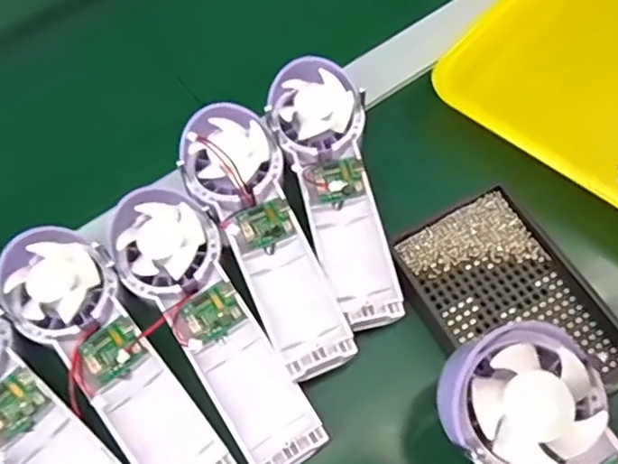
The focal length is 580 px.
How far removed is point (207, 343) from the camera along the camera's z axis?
332 millimetres

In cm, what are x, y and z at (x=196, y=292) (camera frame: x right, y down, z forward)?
(-6.8, 3.6, 34.9)

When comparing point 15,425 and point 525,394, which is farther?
point 15,425

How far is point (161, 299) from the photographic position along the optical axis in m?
0.344

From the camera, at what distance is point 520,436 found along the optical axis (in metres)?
0.226

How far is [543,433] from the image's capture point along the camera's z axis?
22.6 cm

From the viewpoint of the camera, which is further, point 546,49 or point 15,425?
point 546,49

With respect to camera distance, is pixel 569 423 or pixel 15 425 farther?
pixel 15 425

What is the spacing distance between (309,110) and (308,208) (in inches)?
2.50

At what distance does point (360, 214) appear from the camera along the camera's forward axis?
0.365 metres

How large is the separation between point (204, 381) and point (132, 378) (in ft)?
0.144

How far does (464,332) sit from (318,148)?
5.84 inches

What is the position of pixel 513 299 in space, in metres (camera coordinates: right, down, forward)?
(0.122, 0.040, 0.348)

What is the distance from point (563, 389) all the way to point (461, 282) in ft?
0.431

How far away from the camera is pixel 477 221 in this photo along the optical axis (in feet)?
1.201

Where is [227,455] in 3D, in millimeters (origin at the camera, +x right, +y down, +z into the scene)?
(-43, 117, 306)

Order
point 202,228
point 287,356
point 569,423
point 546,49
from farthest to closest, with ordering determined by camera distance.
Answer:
point 546,49, point 202,228, point 287,356, point 569,423

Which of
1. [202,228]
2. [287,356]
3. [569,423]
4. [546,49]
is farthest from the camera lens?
[546,49]

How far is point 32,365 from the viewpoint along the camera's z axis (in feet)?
1.088

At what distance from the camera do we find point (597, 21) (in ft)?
1.437

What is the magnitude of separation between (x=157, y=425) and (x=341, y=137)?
8.22 inches

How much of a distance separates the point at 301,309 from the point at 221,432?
8.0 cm

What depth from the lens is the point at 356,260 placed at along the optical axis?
0.357 m
